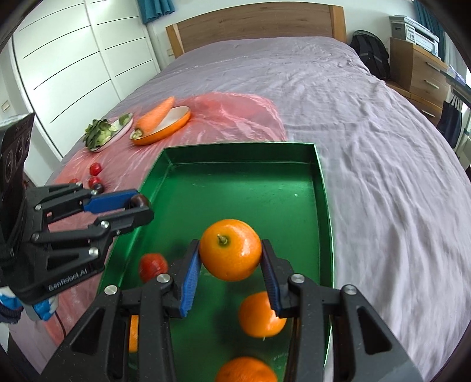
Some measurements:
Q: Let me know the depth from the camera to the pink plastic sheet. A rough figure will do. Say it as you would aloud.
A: Thirty-four centimetres.
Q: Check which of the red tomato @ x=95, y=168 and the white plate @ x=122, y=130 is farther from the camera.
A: The white plate.
